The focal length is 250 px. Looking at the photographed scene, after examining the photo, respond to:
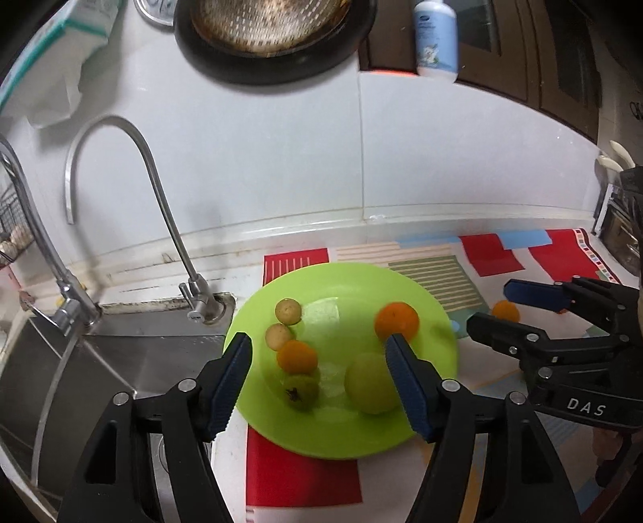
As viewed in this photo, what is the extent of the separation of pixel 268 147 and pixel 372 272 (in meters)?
0.20

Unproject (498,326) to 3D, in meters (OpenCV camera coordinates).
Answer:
(0.101, 0.030, 0.110)

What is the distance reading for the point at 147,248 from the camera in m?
0.33

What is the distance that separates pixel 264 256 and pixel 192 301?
119 mm

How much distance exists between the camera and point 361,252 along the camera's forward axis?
1.094 ft

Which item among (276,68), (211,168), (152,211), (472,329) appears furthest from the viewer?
(152,211)

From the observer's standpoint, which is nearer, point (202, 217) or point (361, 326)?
point (361, 326)

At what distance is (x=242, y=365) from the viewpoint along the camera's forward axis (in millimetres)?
98

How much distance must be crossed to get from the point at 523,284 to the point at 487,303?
133mm

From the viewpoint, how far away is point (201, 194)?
298 millimetres

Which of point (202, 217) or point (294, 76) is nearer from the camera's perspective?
point (294, 76)

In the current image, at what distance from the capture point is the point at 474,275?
291 mm

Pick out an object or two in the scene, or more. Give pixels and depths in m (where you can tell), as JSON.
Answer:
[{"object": "small green fruit", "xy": [302, 388], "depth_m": 0.174}, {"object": "large green fruit", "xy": [368, 381], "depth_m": 0.156}, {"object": "smaller orange fruit", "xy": [296, 355], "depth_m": 0.196}, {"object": "steel sink", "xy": [80, 362]}, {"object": "lime-green plate", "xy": [342, 281], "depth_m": 0.288}, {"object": "pan", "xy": [273, 36]}]

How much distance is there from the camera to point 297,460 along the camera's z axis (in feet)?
0.49

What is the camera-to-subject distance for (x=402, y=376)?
8.6cm

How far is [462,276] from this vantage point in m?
0.29

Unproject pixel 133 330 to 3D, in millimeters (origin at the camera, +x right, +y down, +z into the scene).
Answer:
(-280, 87, 288)

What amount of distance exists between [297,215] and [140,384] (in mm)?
310
